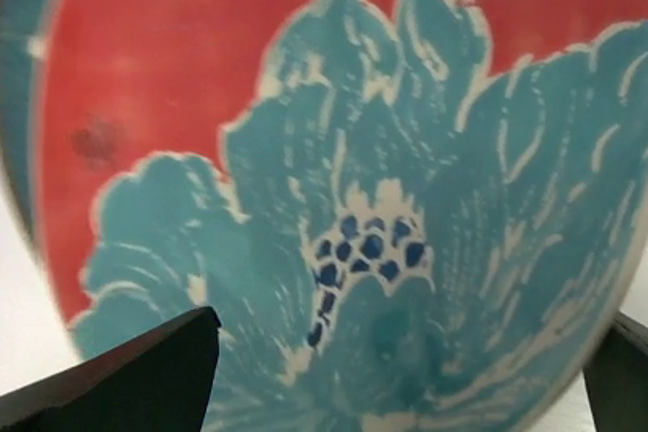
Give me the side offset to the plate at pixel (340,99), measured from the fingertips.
1.6cm to the left
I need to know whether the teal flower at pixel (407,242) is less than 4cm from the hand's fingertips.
yes
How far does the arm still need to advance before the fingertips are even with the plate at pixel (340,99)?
6.0cm
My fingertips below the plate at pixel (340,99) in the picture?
yes
